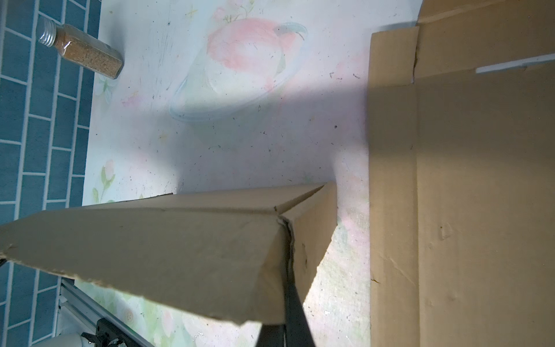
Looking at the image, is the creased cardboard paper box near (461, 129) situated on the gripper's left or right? Right, that's it.
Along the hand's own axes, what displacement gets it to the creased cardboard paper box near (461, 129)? Move the gripper 18.1 cm to the right, 4.4 cm up and 13.3 cm forward.
